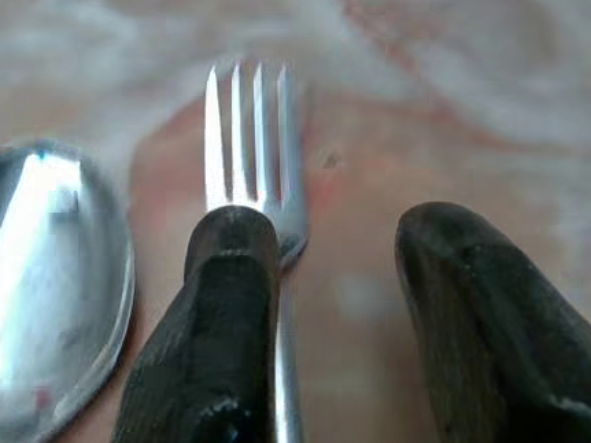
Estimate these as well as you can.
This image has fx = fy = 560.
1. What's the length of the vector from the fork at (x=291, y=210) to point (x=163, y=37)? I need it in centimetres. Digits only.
8
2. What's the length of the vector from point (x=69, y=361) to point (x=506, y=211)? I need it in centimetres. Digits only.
11
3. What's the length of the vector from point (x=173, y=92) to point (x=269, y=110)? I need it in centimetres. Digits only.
3
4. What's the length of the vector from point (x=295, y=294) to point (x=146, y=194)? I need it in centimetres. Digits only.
4
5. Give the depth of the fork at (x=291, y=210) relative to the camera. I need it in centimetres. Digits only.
13
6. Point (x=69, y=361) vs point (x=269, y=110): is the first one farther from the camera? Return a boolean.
False
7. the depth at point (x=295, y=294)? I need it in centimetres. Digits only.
11
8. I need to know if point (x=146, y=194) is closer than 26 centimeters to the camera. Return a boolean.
True
